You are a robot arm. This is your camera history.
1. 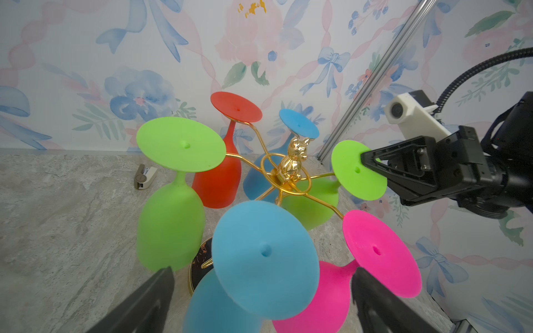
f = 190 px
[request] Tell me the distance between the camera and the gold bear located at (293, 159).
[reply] Approximately 0.206 m.
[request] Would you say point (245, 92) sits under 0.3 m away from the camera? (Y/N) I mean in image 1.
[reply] N.
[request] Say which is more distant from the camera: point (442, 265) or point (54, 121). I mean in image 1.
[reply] Point (442, 265).
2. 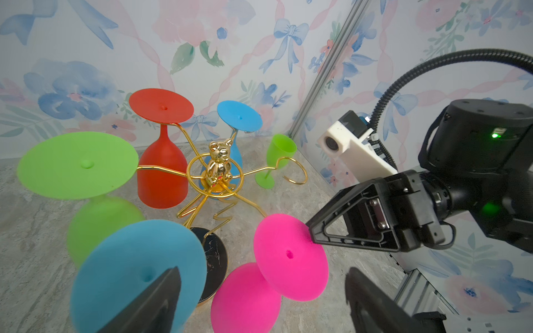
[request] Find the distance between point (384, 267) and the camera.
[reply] Approximately 0.616 m.
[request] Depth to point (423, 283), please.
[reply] Approximately 0.632 m.
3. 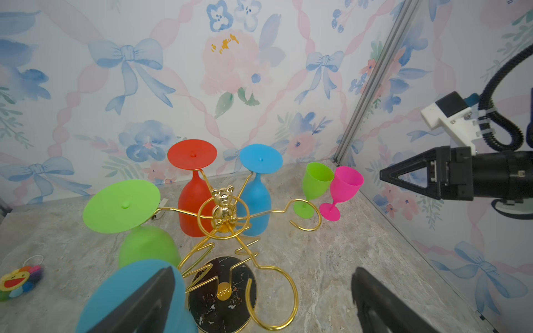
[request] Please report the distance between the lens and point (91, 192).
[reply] Approximately 0.590 m.
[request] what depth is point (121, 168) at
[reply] Approximately 0.580 m.
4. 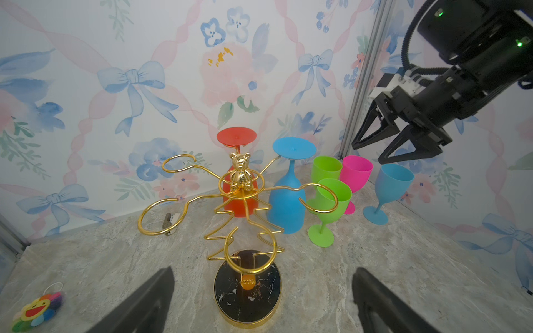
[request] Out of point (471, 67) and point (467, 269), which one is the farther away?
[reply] Point (467, 269).
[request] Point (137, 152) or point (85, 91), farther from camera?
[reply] Point (137, 152).
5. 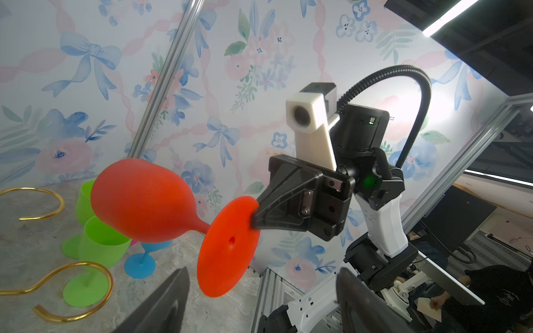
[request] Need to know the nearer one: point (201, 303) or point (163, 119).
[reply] Point (201, 303).
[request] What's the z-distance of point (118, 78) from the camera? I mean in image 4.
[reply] Approximately 0.453 m.
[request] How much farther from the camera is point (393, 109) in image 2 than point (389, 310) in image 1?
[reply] 0.579 m.
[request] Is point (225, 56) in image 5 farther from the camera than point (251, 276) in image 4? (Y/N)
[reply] Y.
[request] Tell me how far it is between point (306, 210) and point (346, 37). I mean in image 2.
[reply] Approximately 0.633 m.
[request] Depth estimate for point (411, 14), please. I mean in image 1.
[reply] Approximately 0.656 m.
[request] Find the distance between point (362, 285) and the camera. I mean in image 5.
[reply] Approximately 0.077 m.
